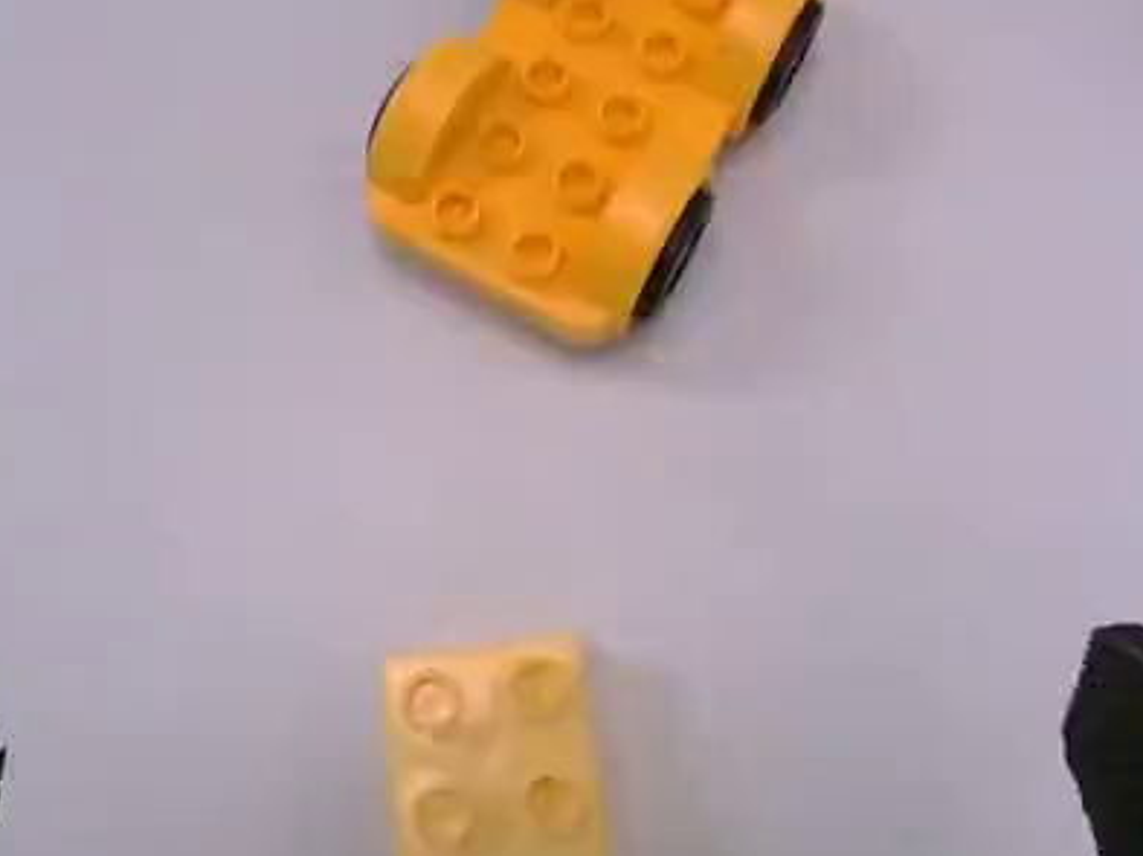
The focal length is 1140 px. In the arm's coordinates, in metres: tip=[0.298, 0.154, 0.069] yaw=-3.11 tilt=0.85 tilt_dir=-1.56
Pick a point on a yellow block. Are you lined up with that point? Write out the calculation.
Yellow block: at (503, 808)
Spot straight below the gripper: (526, 727)
Error right in the image ≈ -0.003 m
Error up in the image ≈ -0.012 m
Image right, in the arm's axes = (cos(yaw), sin(yaw)) = (cos(-3.11), sin(-3.11)) = (-1.000, -0.032)
Image up, in the arm's axes = (-sin(yaw), cos(yaw)) = (0.032, -1.000)
Move = error right · image right + error up · image up = -0.003 · (-1.000, -0.032) + (-0.012) · (0.032, -1.000) = (0.003, 0.012) m
Target = tip + move = (0.298, 0.154) + (0.003, 0.012) = (0.301, 0.166) m
Distance to move = √(0.003² + 0.012²) = 0.012 m
Lined up (within 0.02 m)? 0.012 < 0.02, so yes
